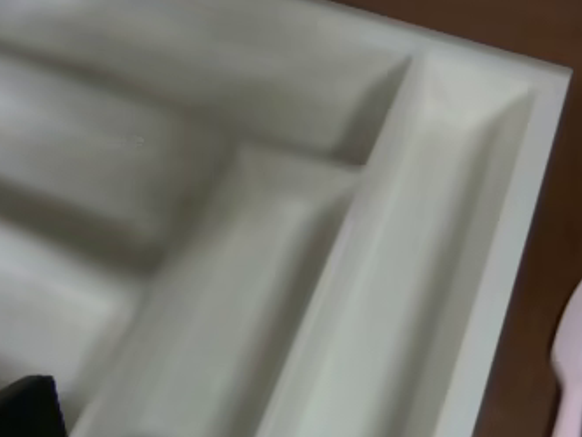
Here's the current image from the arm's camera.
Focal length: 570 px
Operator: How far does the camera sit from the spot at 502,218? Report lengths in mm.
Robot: Roughly 304 mm.
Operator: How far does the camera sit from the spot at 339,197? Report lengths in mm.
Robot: Roughly 340 mm.
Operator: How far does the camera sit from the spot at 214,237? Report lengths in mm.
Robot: Roughly 344 mm.
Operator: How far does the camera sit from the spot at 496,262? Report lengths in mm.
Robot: Roughly 294 mm.
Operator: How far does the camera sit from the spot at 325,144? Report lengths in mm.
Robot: Roughly 389 mm.
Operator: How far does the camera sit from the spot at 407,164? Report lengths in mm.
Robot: Roughly 377 mm.
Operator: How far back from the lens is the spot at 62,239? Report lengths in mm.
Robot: Roughly 375 mm.
